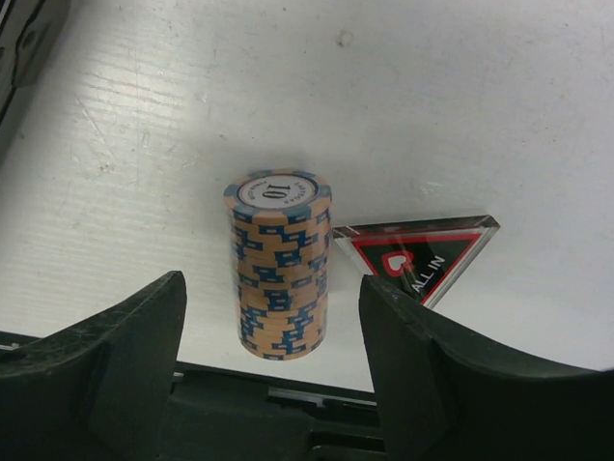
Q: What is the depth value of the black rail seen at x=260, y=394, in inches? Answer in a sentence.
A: In this image, the depth of the black rail seen at x=260, y=394 is roughly 10.0 in.
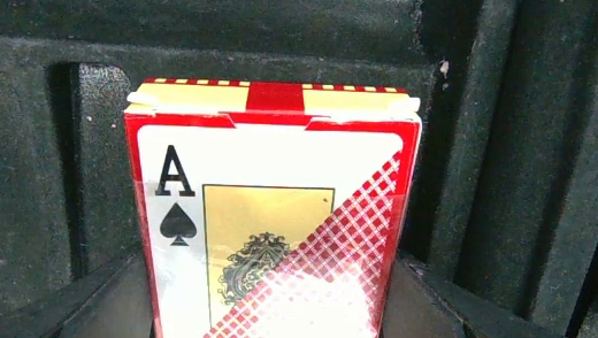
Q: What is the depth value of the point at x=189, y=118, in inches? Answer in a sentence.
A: In this image, the depth of the point at x=189, y=118 is roughly 4.1 in.
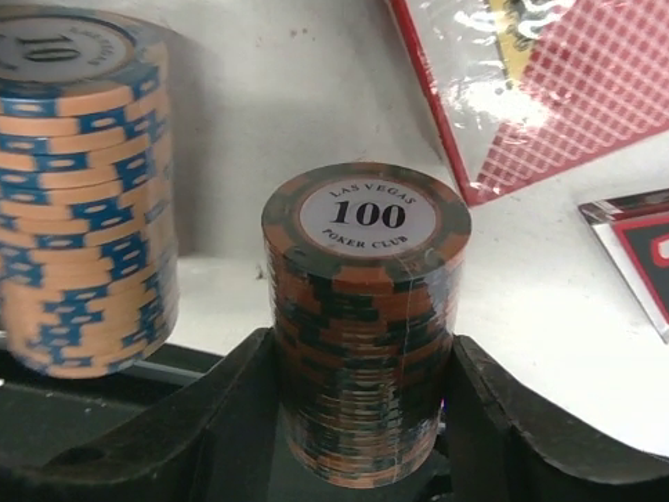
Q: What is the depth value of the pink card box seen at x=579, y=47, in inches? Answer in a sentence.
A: In this image, the depth of the pink card box seen at x=579, y=47 is roughly 4.7 in.
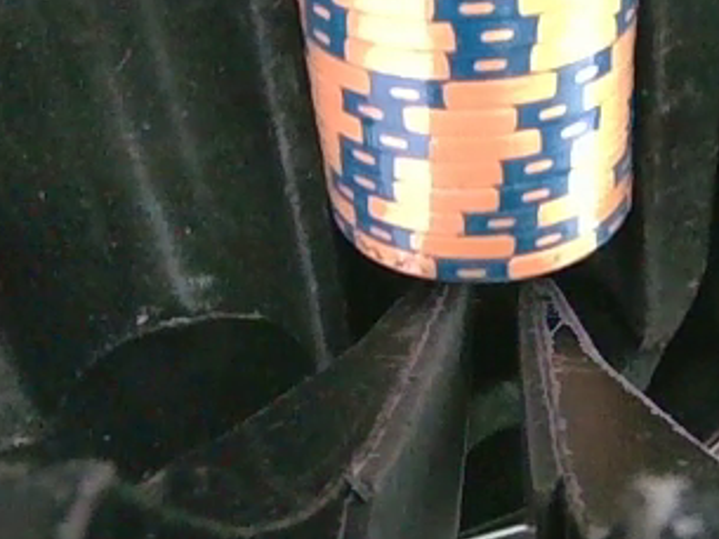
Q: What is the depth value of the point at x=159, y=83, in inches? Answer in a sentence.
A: In this image, the depth of the point at x=159, y=83 is roughly 5.5 in.
